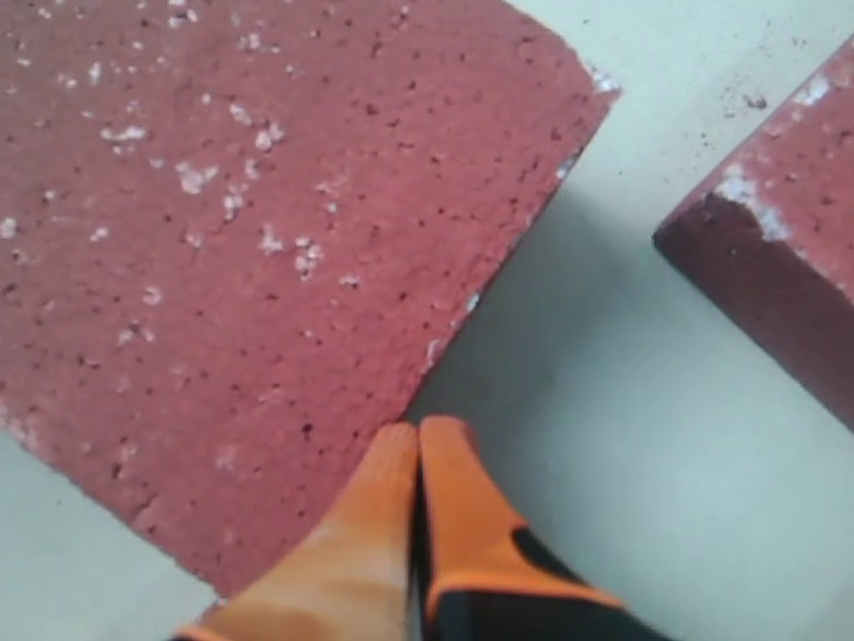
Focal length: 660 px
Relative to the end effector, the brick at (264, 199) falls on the left.
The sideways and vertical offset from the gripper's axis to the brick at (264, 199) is 2.9 cm left and 4.5 cm up.
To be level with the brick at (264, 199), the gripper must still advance 1.9 cm.
